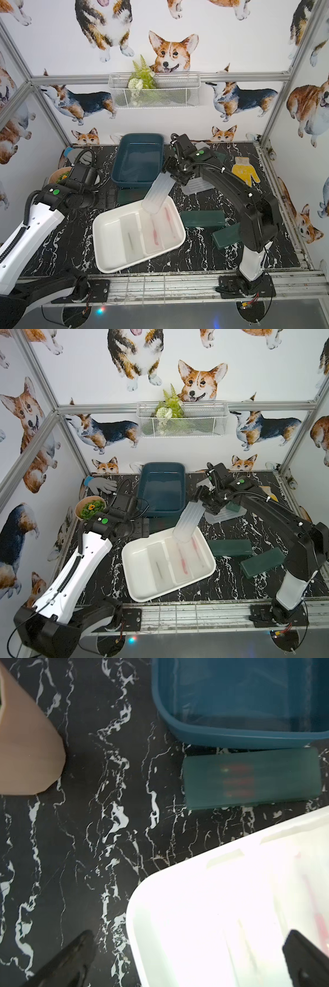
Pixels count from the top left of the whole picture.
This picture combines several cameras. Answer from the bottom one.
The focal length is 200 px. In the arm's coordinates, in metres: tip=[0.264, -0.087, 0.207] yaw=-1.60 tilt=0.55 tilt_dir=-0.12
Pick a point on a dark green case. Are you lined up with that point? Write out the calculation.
Dark green case: pixel (251, 778)
Where the gripper would land: (184, 878)
Offset right in the picture ≈ 0.093 m
Offset up in the picture ≈ 0.131 m
Picture right, in the arm's axes = (cos(yaw), sin(yaw)) = (cos(-1.60), sin(-1.60)) = (-0.029, -1.000)
Picture up, in the arm's axes = (-sin(yaw), cos(yaw)) = (1.000, -0.029)
Move = offset right · picture right + offset up · picture up = 0.093 · (-0.029, -1.000) + 0.131 · (1.000, -0.029) = (0.128, -0.097) m
Target = tip + move = (0.264, -0.087) + (0.128, -0.097) = (0.392, -0.184) m
Distance to move = √(0.128² + (-0.097)²) = 0.161 m
Lined up (within 0.02 m)? 0.161 ≥ 0.02, so no
